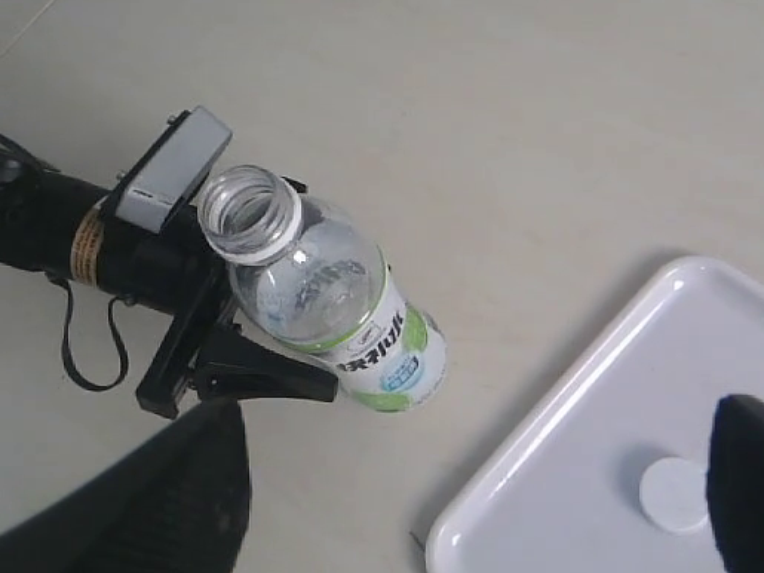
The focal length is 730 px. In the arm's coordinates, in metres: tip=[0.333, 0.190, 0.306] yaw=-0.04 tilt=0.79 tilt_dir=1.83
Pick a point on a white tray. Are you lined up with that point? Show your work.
White tray: at (595, 469)
Spot straight below the gripper: (621, 523)
Gap right in the picture ≈ -0.013 m
Gap up in the picture ≈ 0.029 m
Picture right, in the arm's axes = (cos(yaw), sin(yaw)) = (cos(-0.04), sin(-0.04)) = (0.999, -0.040)
Picture up, in the arm's axes = (-sin(yaw), cos(yaw)) = (0.040, 0.999)
Move = gap right · picture right + gap up · picture up = -0.013 · (0.999, -0.040) + 0.029 · (0.040, 0.999) = (-0.012, 0.029) m
Goal = tip + move = (0.333, 0.190) + (-0.012, 0.029) = (0.321, 0.219) m
Distance to move = √((-0.012)² + 0.029²) = 0.031 m
Lined up (within 0.02 m)? 0.031 ≥ 0.02, so no
